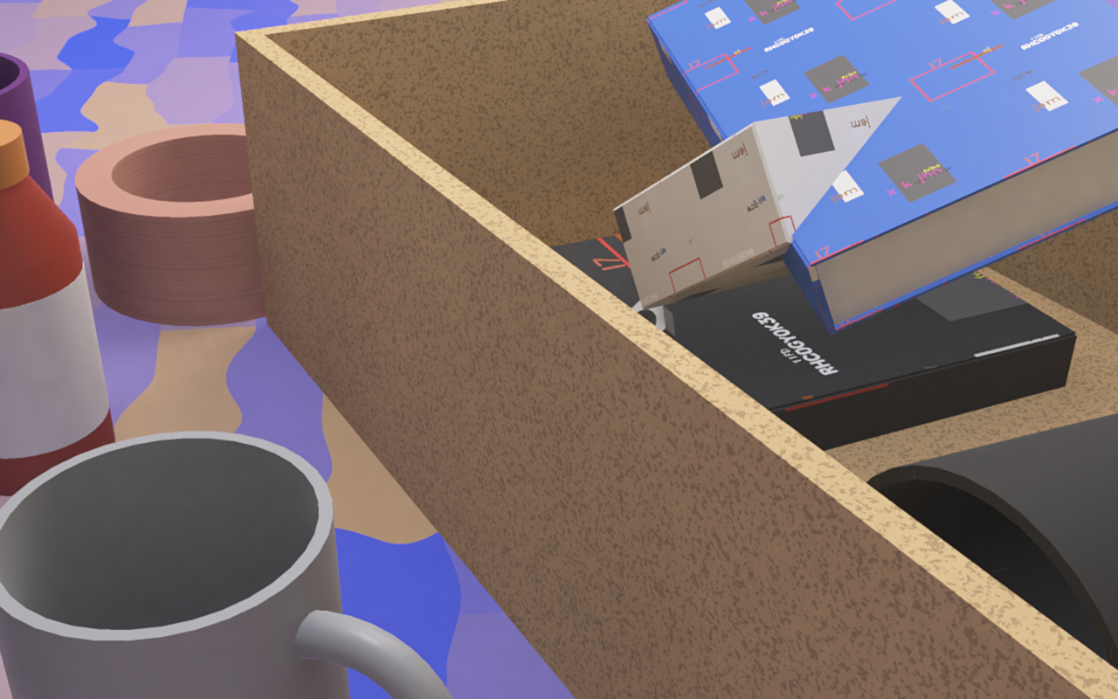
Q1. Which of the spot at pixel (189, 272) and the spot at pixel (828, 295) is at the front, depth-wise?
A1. the spot at pixel (828, 295)

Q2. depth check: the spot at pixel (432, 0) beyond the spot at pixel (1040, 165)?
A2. yes

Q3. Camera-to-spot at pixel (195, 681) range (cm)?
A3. 26.0 centimeters

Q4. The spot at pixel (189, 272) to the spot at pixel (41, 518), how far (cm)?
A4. 24.0 centimeters

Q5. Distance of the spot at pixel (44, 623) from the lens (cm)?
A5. 25.5 centimeters

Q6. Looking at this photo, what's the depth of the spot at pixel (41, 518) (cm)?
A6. 29.7 centimeters

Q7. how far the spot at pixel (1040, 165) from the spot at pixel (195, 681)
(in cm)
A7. 25.9 centimeters

